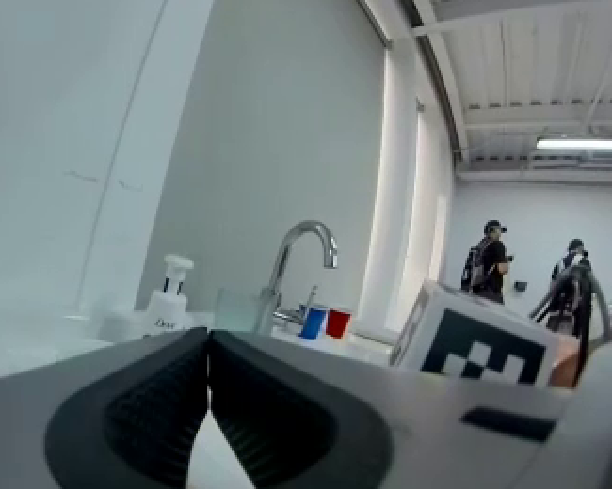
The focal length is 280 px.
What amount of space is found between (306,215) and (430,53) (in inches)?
92.46

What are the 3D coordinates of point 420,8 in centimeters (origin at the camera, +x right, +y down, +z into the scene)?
(94.1, -156.9, 165.8)

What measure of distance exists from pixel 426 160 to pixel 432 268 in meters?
1.268

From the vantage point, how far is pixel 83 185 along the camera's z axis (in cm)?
29.6

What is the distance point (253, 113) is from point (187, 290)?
0.548 meters

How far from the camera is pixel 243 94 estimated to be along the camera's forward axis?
2.442 feet

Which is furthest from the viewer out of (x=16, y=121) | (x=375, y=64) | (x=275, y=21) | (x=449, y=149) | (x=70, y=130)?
(x=449, y=149)

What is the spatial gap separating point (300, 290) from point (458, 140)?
3676 millimetres

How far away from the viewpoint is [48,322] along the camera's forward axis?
0.907 feet

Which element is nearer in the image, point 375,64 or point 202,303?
point 202,303

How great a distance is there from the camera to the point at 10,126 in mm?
198

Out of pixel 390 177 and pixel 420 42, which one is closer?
pixel 390 177

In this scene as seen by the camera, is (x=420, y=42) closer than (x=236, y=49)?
No

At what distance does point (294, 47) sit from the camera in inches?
37.07

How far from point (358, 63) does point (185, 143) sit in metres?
1.338

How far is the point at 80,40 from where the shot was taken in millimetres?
242

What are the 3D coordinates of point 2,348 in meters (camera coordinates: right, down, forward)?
(-0.346, 0.153, 0.216)

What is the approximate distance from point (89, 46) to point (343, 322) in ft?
2.877

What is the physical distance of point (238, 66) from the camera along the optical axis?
710mm

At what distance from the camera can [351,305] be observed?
1.728 metres

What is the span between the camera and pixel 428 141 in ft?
9.175

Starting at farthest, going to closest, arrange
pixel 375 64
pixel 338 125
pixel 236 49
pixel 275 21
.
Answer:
pixel 375 64
pixel 338 125
pixel 275 21
pixel 236 49

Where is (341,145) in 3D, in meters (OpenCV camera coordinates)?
(0.184, -0.458, 1.340)
